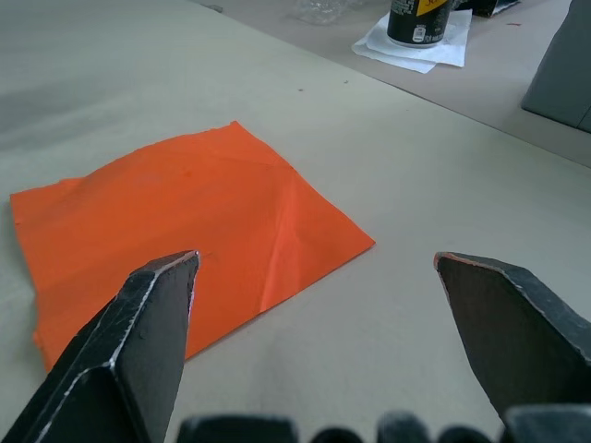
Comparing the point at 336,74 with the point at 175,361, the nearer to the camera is the point at 175,361.
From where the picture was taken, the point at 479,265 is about eight centimetres away.
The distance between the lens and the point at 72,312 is fifteen centimetres.
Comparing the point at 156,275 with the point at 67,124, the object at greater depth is the point at 67,124.
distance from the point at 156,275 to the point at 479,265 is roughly seven centimetres
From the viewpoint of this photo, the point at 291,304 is sixteen centimetres away.
